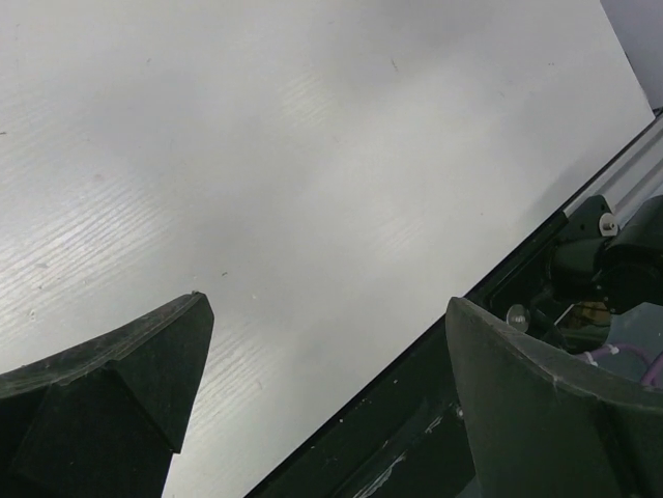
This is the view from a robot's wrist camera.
The surface at column 167, row 443 and the surface at column 376, row 266 sit about 28.9 cm from each other.
Measured from the camera, the surface at column 162, row 242 is 32.7 cm away.
The distance from the surface at column 644, row 120 to the surface at column 102, row 225 is 60.3 cm.
The surface at column 376, row 266 and the surface at column 167, row 443 differ in depth, and the closer of them is the surface at column 167, row 443.
Relative to the camera, the surface at column 376, row 364 sits at a depth of 38.4 cm.
